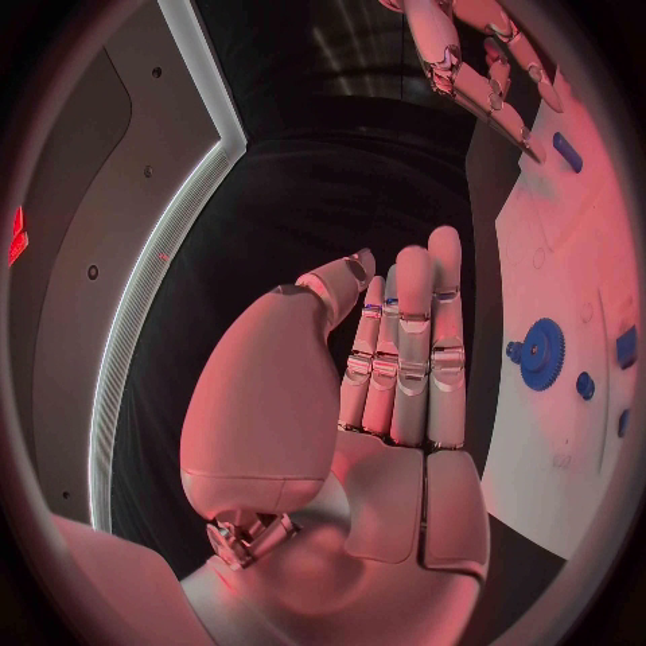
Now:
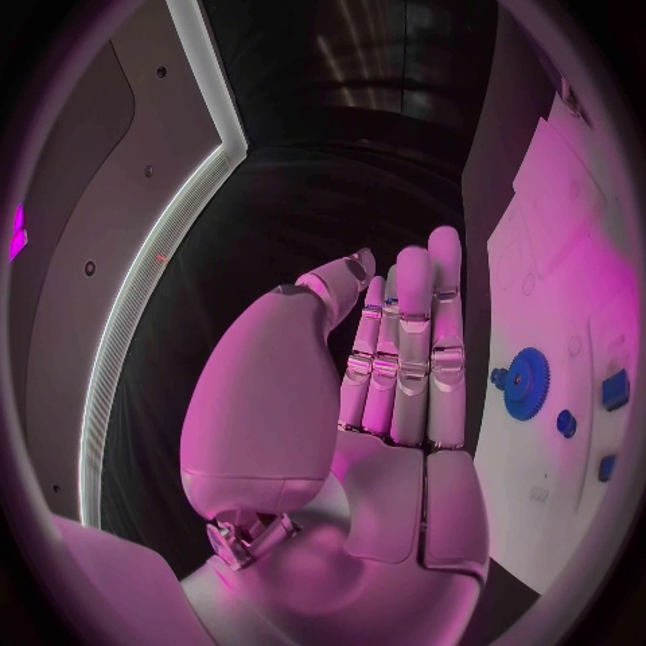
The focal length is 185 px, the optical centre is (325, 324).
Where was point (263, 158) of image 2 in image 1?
[263, 151]
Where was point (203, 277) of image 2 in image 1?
[208, 274]
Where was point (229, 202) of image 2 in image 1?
[230, 198]
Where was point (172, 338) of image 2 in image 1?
[178, 336]
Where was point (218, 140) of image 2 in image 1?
[217, 137]
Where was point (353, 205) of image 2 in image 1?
[356, 193]
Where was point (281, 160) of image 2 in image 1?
[282, 153]
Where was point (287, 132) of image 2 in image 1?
[286, 125]
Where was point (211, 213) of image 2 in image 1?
[213, 210]
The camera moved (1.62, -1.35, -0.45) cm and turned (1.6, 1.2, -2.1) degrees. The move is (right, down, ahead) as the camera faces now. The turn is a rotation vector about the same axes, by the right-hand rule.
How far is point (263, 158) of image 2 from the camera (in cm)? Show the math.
Match in image 1: (263, 151)
Lens distortion: too large to triangulate
Estimated depth ≈ 115.3 cm
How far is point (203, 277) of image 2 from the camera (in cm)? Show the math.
Match in image 1: (208, 274)
Lens distortion: too large to triangulate
Estimated depth ≈ 88.8 cm
